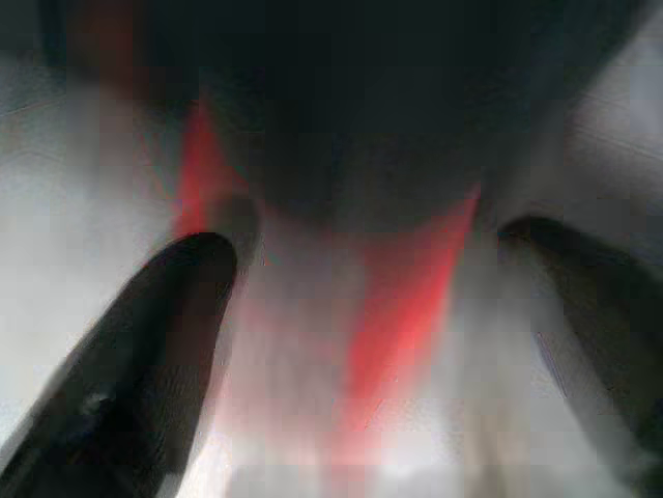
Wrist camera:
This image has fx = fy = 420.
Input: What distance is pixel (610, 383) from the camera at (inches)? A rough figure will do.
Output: 3
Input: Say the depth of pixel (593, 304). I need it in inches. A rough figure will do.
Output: 3
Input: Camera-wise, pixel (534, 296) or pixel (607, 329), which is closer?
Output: pixel (607, 329)
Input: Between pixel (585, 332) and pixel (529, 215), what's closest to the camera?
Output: pixel (585, 332)
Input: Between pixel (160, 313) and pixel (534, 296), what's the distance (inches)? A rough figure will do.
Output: 3
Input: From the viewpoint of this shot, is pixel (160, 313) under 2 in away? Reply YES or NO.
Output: NO
